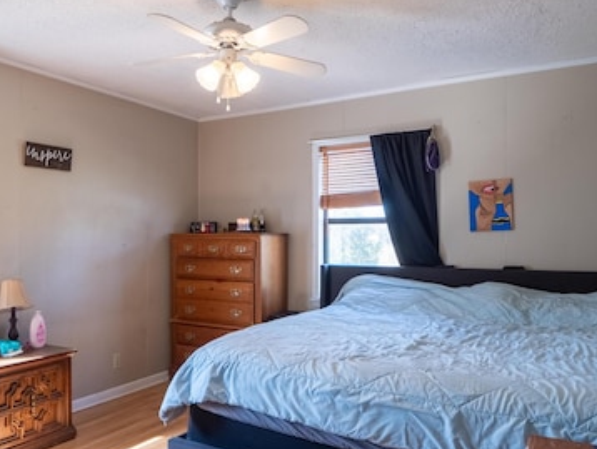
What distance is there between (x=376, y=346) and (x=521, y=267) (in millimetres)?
1879

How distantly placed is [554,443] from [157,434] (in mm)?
2685

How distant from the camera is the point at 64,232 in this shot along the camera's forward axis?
3.94 metres

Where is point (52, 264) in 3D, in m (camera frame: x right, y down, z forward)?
(-1.89, 0.31, 3.83)

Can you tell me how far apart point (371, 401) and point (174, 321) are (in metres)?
3.09

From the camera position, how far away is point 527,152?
4.17m

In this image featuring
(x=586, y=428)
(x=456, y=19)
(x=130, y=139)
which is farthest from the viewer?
(x=130, y=139)

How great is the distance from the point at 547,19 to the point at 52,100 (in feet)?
11.2

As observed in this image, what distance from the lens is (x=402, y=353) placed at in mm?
2621

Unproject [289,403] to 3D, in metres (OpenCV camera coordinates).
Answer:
(-0.05, 0.79, 2.28)

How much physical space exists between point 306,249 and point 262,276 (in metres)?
0.57

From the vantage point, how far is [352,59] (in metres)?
3.79

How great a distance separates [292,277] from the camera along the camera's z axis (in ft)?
16.3

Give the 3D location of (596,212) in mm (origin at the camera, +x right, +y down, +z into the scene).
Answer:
(2117, -75, 3963)

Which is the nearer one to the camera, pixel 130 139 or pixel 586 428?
pixel 586 428

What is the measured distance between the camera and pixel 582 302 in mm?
3590

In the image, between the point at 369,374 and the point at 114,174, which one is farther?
the point at 114,174

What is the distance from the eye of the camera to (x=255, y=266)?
4532mm

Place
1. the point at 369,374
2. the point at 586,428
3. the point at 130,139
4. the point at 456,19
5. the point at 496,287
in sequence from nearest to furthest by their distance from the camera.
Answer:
the point at 586,428 < the point at 369,374 < the point at 456,19 < the point at 496,287 < the point at 130,139

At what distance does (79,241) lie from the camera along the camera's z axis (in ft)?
13.3

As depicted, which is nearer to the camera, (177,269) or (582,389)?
(582,389)

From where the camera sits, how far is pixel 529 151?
4164mm

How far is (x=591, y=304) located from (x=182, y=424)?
292 centimetres
